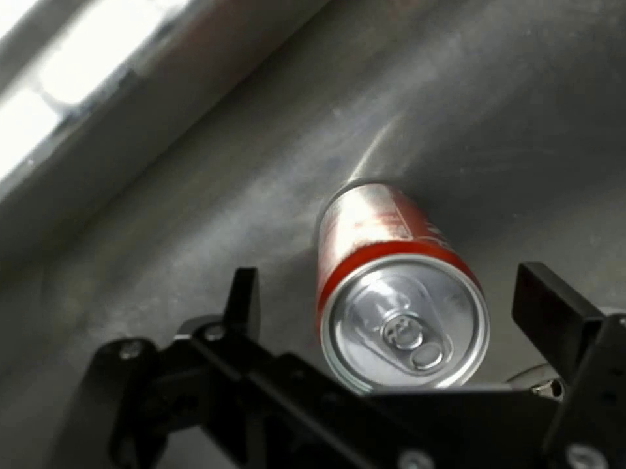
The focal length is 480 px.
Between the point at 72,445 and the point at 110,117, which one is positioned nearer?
the point at 72,445

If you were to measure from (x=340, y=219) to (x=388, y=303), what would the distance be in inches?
2.59

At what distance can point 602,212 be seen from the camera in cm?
25.4

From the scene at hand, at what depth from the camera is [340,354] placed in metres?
0.162

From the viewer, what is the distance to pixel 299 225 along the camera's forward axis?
0.843ft

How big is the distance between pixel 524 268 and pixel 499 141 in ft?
0.347

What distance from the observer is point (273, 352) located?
0.279 m

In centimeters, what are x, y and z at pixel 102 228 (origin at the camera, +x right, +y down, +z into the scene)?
(-11.1, -0.3, 24.8)

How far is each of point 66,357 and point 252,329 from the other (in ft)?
0.529

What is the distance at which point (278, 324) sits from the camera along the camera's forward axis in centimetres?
27.4

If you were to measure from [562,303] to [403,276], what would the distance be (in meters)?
0.046

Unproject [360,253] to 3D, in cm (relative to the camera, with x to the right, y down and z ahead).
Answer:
(1.6, 0.7, 16.3)

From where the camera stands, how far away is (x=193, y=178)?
24.8cm

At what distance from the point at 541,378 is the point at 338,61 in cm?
21.2

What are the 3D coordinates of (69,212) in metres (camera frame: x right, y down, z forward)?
(-0.095, -0.009, 0.183)

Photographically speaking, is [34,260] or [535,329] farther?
[34,260]

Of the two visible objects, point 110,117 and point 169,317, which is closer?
point 110,117

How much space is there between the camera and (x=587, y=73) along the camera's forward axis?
0.759 ft

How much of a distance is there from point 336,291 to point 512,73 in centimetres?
14.9

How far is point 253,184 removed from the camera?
0.250 m

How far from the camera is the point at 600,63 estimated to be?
0.230m

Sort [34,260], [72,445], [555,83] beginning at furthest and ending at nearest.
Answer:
[555,83]
[34,260]
[72,445]

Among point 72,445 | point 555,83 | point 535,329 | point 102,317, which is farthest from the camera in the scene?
point 102,317
